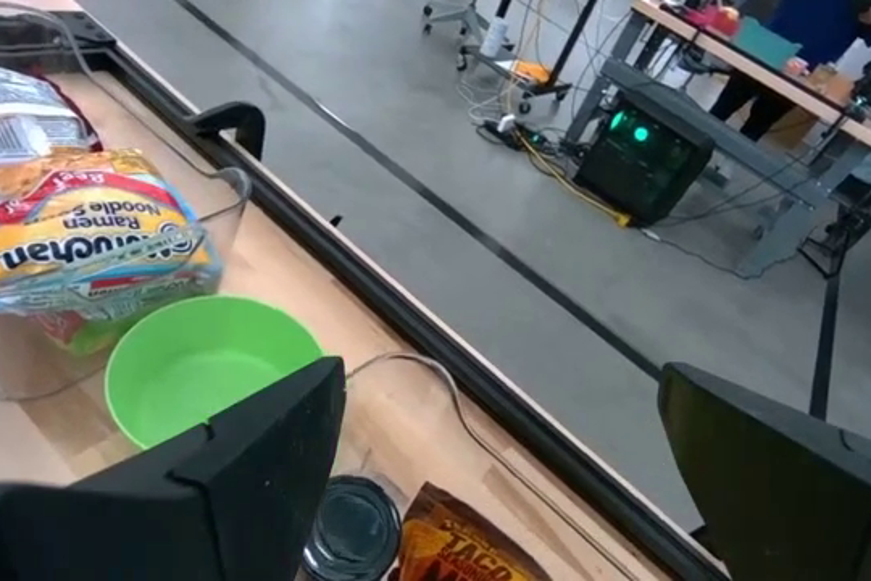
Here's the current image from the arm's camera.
- From the tips of the fingers, how far is it to the dark round lid?
(A) 134 mm (B) 74 mm
- (A) 134 mm
- From the tips of the fingers, how far is it to the green bowl seen at column 218, row 344?
(A) 300 mm (B) 495 mm
- (A) 300 mm
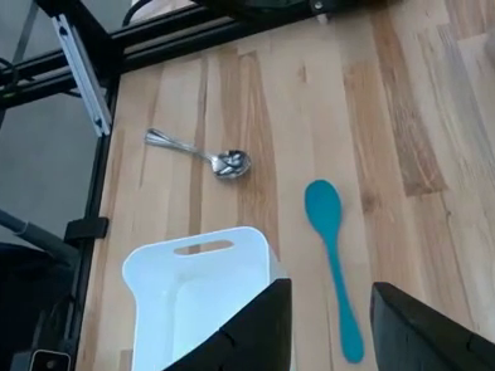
- From the tips of the fingers, how far is it to the teal spoon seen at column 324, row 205?
(A) 66 mm (B) 142 mm (C) 307 mm (D) 31 mm
- (C) 307 mm
